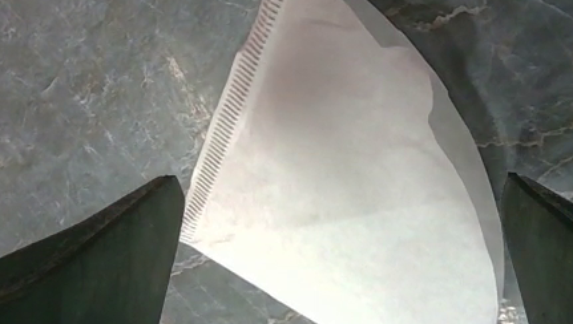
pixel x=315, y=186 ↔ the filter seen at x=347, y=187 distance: 1 cm
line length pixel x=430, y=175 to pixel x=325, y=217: 4 cm
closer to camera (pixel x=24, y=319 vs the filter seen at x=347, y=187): pixel x=24, y=319
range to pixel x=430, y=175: 15 cm
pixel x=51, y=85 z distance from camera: 20 cm
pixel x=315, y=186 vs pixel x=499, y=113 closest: pixel x=499, y=113
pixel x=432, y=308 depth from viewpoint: 17 cm
